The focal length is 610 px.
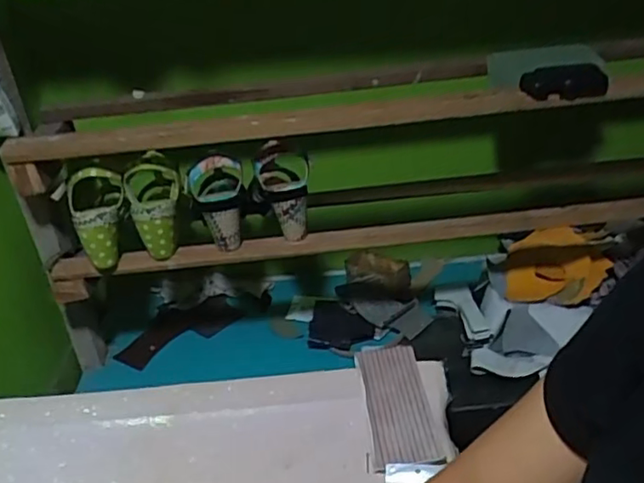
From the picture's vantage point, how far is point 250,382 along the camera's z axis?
2.657 feet

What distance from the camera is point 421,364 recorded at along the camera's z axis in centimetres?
82.9

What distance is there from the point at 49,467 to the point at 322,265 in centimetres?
70.1

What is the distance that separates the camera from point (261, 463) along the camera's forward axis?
71.4 cm

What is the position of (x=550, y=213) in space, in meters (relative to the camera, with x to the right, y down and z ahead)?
(0.354, -0.044, 0.942)

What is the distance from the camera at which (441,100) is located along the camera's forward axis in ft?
2.783

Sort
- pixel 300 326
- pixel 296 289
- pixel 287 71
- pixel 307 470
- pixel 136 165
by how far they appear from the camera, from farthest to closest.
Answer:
1. pixel 296 289
2. pixel 300 326
3. pixel 287 71
4. pixel 136 165
5. pixel 307 470

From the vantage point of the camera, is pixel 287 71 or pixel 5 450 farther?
pixel 287 71

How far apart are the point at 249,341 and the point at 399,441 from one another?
0.470 meters

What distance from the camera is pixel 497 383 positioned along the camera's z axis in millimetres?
962

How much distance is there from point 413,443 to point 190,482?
263mm

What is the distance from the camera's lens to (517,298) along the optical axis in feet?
3.462

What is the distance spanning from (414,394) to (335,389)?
0.102 meters

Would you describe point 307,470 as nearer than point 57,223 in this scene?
Yes

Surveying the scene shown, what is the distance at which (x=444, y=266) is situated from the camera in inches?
51.54

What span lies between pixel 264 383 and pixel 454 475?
463 mm

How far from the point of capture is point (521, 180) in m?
1.134

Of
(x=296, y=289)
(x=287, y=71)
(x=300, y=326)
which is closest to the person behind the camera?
(x=287, y=71)

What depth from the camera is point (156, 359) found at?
110.7 cm

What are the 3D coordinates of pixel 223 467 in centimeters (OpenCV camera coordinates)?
(-11.5, 26.4, 71.2)

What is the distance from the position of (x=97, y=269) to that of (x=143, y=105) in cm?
27.0

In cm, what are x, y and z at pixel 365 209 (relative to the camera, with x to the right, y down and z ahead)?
(7.9, -5.8, 110.9)

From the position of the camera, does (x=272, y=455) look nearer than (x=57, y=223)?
Yes
